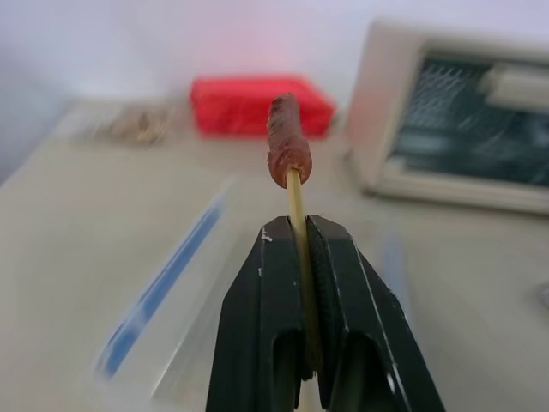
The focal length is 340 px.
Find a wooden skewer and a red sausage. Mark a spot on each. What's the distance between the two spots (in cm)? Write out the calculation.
Wooden skewer: at (298, 216), depth: about 9.4 cm
Red sausage: at (288, 146), depth: about 12.0 cm
Difference in the image plane: about 2.4 cm
Depth difference = 12.0 - 9.4 = 2.6 cm
Distance = sqrt(difference in the image plane^2 + depth difference^2) = sqrt(2.4^2 + 2.6^2) = 3.5 cm
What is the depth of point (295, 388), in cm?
6.2
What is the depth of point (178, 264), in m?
0.209
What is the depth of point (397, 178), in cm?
38.9
